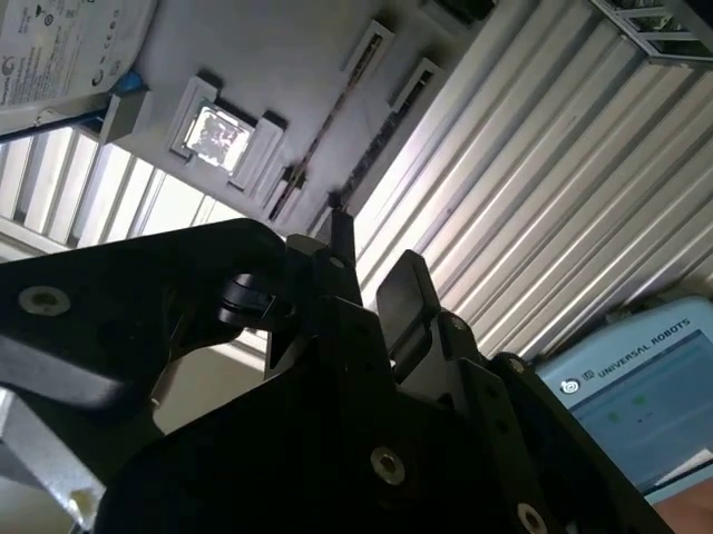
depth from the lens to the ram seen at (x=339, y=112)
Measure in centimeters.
Around 28.8 centimeters.
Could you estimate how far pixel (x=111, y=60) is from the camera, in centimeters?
The camera is 24.1 centimeters from pixel (x=111, y=60).
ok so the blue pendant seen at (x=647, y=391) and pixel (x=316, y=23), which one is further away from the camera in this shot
The blue pendant seen at (x=647, y=391) is deeper.
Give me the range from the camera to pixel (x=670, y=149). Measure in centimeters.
Depth: 30.8 centimeters.
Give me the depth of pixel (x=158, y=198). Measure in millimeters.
Somewhere near 326 millimeters.
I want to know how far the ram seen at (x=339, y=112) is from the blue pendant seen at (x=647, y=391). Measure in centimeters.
34.8 centimeters
